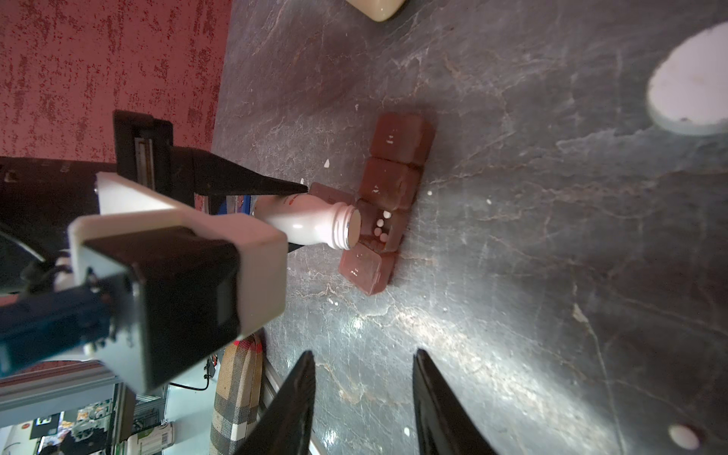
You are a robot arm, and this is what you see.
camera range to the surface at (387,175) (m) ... 0.169
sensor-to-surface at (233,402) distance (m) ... 0.299
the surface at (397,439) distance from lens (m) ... 0.174
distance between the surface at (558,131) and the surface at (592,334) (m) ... 0.087
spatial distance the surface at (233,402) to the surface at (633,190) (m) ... 0.386
